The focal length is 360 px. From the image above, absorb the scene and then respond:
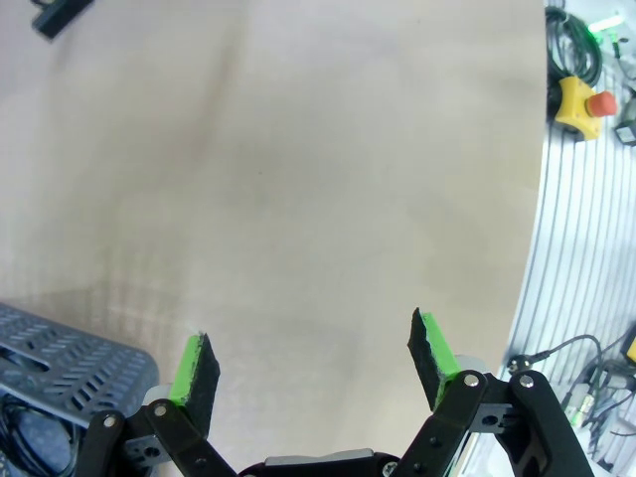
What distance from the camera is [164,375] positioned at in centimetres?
26.8

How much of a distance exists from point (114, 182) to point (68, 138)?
0.062 meters

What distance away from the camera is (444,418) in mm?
77

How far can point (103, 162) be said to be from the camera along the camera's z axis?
24.6 centimetres

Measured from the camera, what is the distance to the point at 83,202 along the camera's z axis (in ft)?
0.807

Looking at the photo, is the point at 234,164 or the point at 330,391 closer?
the point at 234,164

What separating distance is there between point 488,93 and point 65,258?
39.7 centimetres

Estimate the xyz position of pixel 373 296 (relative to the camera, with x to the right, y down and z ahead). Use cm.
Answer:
(4.3, 4.3, 28.6)

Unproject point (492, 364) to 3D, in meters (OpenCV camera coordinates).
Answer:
(0.169, 0.118, 0.312)

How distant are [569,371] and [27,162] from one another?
801 millimetres

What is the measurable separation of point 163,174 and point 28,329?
0.170 meters

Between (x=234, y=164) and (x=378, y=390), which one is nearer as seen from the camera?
(x=234, y=164)

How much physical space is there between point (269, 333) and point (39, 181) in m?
0.238

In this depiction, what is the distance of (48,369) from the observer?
0.595ft

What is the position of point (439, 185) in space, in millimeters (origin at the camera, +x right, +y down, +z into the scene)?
(99, -48, 286)

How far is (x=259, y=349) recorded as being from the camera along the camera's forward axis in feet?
0.910

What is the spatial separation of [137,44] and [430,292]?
324 mm

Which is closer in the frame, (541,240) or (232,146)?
(232,146)

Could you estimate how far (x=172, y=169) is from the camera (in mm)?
255

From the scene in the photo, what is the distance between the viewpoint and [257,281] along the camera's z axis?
0.272 meters

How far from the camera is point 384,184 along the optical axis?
0.279 meters
